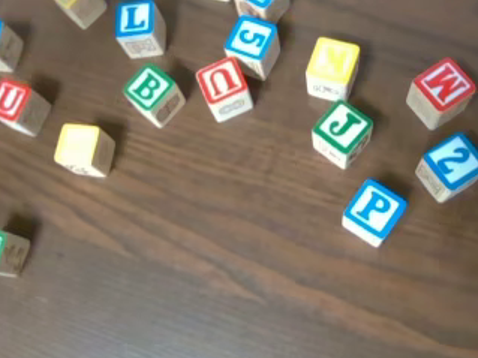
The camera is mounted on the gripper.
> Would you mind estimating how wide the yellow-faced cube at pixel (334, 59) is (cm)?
3.3
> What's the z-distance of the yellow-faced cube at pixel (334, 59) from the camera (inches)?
13.1
